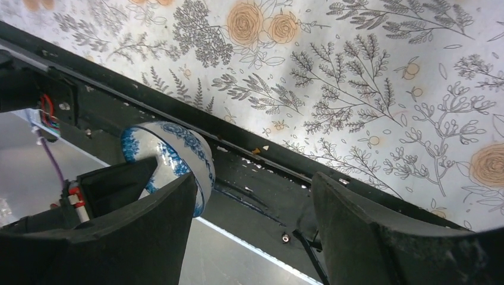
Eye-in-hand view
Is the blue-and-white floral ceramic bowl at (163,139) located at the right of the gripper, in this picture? no
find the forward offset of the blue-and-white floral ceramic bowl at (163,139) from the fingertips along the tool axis 0.068 meters
